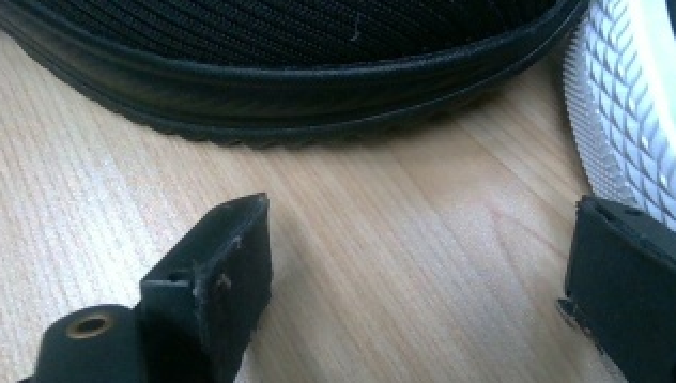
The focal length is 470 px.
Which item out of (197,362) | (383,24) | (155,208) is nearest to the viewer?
(197,362)

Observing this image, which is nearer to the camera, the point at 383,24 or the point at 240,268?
the point at 240,268

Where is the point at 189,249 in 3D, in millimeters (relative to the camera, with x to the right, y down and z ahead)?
(-22, 9, 72)

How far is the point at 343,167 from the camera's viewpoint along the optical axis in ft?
0.401

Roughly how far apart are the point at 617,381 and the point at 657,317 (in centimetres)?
3.8

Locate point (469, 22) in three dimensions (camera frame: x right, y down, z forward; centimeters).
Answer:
(2.9, -3.7, 10.2)

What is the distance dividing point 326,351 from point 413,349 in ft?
0.062

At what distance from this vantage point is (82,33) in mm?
110

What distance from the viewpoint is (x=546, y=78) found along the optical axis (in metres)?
0.133

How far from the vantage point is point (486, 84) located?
115mm

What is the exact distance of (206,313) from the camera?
6.4 centimetres

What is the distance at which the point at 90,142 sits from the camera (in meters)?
0.132

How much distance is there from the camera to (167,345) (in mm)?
65

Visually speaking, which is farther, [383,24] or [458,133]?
[458,133]

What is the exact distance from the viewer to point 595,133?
97 mm

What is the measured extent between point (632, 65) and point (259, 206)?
0.074m

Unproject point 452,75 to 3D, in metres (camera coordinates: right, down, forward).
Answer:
(0.027, -0.027, 0.108)

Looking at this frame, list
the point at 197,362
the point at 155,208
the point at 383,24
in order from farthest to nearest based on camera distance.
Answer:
1. the point at 155,208
2. the point at 383,24
3. the point at 197,362

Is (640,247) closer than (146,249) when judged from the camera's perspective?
Yes

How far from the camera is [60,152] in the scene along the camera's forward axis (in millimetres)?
131

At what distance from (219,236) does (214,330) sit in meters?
0.016

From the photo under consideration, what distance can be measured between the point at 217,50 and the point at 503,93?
0.257 ft

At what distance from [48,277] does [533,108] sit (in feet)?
0.431
